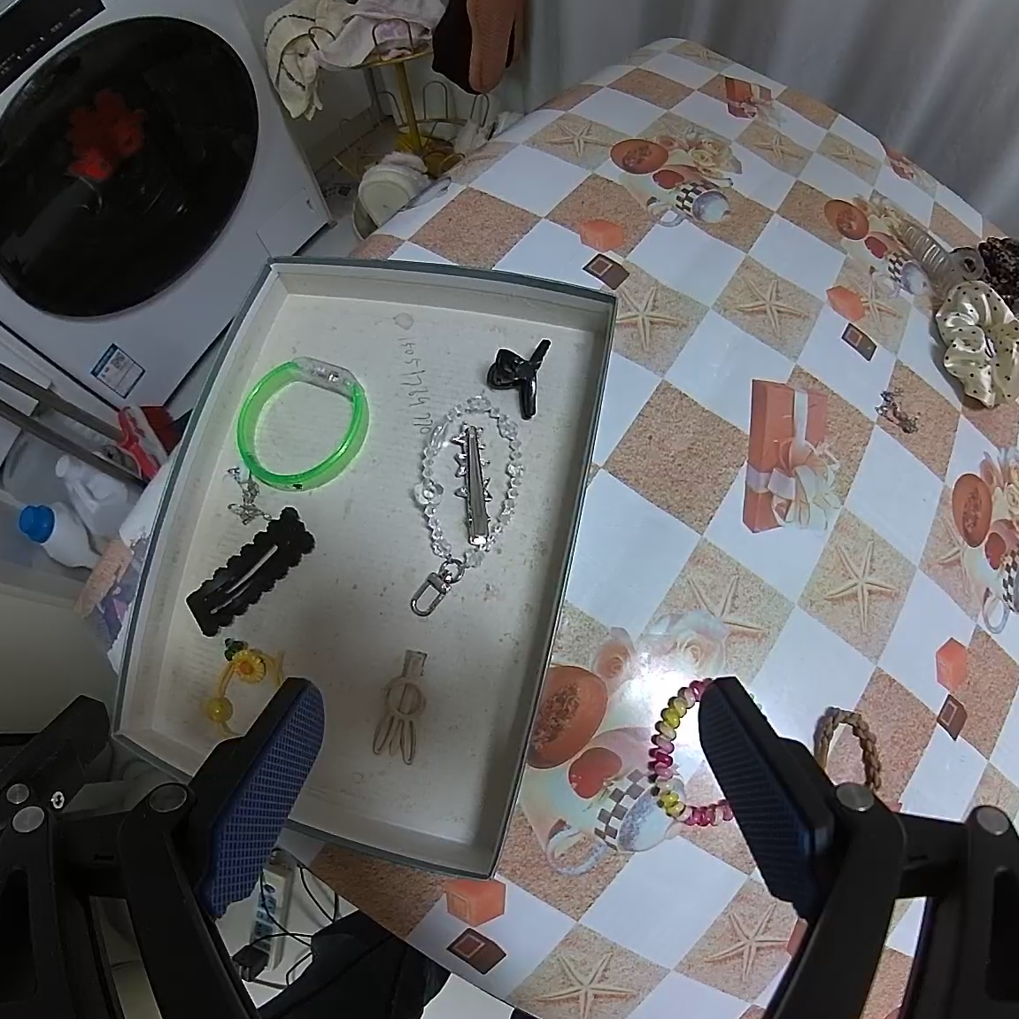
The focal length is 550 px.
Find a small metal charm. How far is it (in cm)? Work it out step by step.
Pixel: (471, 462)
Edge pixels: (467, 425), (477, 546)
Apparent size = sqrt((477 - 467)**2 + (546 - 425)**2) = 121 px
Real size ~ 6.2 cm
Distance = focal length * real size / apparent size = 550 * 6.2 / 121 = 28.2 cm
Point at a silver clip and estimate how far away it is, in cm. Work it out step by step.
Pixel: (451, 570)
Edge pixels: (414, 613), (457, 560)
Apparent size = sqrt((457 - 414)**2 + (613 - 560)**2) = 68 px
Real size ~ 3.3 cm
Distance = focal length * real size / apparent size = 550 * 3.3 / 68 = 26.7 cm
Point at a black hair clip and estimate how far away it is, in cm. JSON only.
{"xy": [284, 542], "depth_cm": 26.4}
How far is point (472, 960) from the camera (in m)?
0.22
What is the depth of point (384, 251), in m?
0.32
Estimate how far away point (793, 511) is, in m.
0.27
